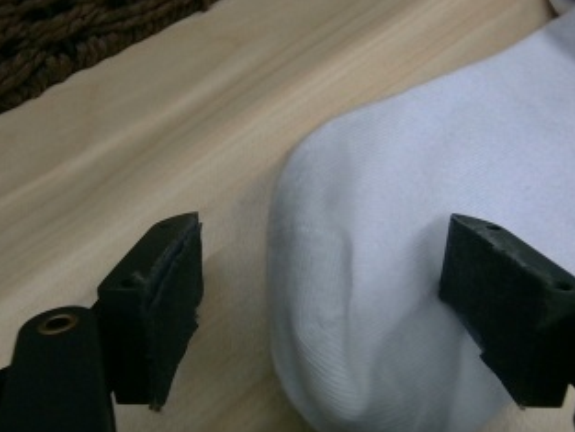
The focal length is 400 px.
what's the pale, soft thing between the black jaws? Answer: a piece of white fabric
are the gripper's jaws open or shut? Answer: open
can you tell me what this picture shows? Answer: a robot gripper's black jaws are open around some white fabric on a light wooden surface, with something brown and woven in the top left corner.
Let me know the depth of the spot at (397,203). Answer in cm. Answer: Around 10.0 cm.
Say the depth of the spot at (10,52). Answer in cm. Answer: Around 11.7 cm.
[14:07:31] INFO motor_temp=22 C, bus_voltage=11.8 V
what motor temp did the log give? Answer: 22 °c
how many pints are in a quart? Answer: 2 pints
